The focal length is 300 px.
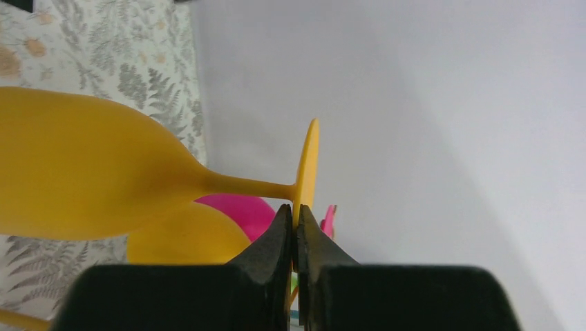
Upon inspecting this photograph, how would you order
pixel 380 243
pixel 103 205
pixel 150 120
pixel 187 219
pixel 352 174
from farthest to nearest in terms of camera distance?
pixel 380 243 → pixel 352 174 → pixel 187 219 → pixel 150 120 → pixel 103 205

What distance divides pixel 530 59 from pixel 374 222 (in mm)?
416

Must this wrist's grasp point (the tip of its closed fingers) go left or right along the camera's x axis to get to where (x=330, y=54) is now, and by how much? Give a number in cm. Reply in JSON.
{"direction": "right", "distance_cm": 6.8}

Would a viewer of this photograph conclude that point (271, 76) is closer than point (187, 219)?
No

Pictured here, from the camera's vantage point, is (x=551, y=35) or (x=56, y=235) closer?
(x=56, y=235)

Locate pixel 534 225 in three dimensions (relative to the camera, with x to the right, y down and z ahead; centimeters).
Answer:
(47.4, 11.2, 58.6)

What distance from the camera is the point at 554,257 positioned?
1.961 feet

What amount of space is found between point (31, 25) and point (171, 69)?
0.789 feet

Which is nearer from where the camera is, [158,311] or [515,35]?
[158,311]

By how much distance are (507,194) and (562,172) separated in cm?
9.4

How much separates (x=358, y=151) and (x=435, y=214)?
0.700 ft

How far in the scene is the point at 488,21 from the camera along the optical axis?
1.607 ft

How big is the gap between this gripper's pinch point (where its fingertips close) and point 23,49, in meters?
0.378

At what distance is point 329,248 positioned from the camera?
86 millimetres

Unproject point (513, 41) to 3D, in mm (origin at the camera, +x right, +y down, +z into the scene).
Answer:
(361, -213, 490)

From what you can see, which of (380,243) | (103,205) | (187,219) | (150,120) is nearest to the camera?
(103,205)

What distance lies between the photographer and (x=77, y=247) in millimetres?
409

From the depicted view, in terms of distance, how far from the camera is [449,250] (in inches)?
25.77

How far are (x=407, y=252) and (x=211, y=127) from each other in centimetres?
53.9

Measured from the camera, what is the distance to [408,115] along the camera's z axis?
0.577 metres

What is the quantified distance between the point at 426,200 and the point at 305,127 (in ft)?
0.982

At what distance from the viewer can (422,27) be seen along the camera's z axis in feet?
1.700

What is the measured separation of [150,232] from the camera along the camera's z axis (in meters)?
0.268

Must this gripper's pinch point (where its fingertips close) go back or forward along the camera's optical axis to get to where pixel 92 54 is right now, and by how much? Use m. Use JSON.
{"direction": "forward", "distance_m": 0.253}

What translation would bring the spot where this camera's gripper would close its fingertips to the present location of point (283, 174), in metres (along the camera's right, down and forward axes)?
(-0.027, -0.005, 0.549)

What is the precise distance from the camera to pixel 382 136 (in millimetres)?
606

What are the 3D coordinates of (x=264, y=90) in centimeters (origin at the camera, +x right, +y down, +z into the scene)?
(-6.7, -16.7, 63.6)
